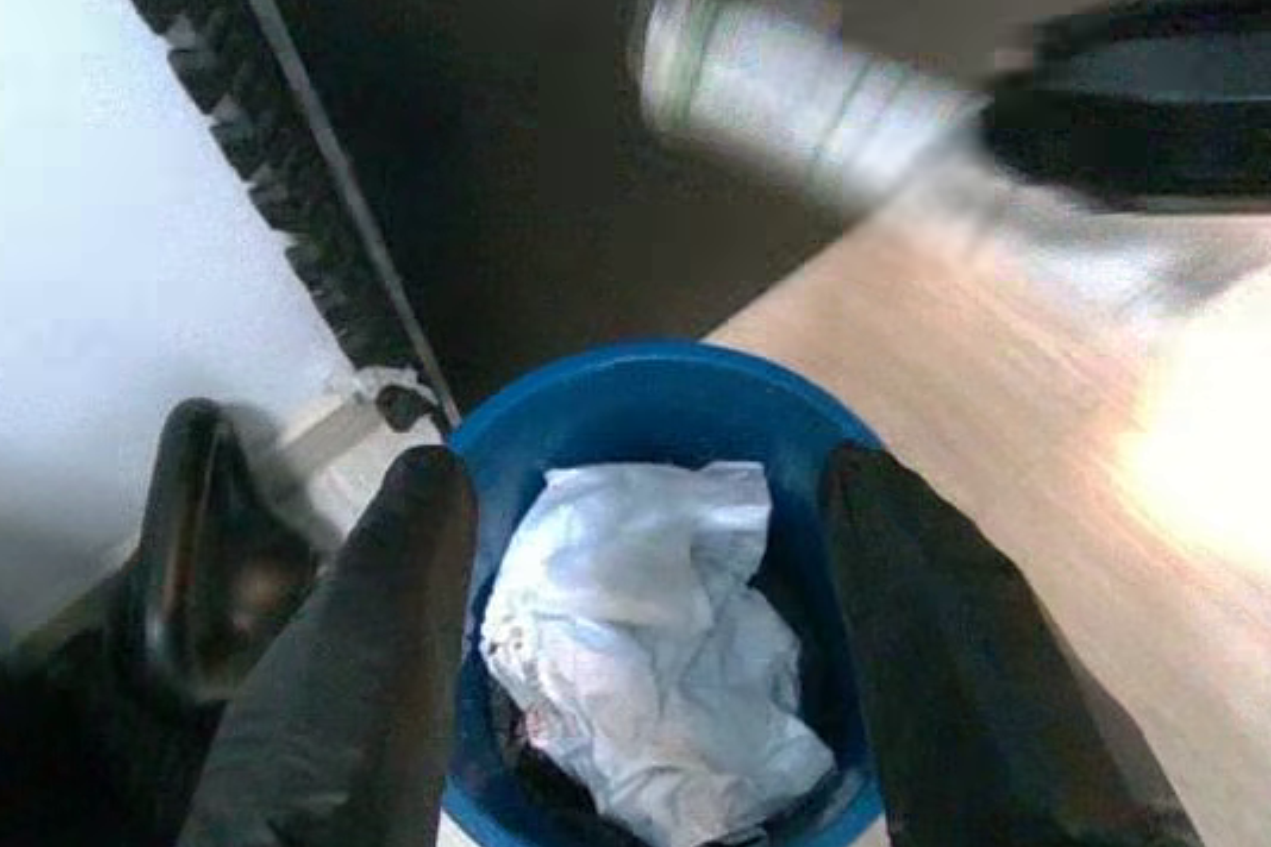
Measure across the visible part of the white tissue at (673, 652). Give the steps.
Actual size ≈ 17.8 cm
Opposite edges: (511, 692), (786, 626)
Size in the image = √((786 - 511)² + (692 - 626)²) = 283 px
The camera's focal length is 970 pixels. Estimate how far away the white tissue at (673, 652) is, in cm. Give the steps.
Depth = focal length · actual size / size in the image = 970 · 17.8 / 283 = 61.0 cm
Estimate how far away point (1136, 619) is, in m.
0.729
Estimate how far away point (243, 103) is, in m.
0.523
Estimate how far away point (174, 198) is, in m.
0.569
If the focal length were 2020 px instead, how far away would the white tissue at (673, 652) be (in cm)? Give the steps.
Depth = focal length · actual size / size in the image = 2020 · 17.8 / 283 = 127.1 cm
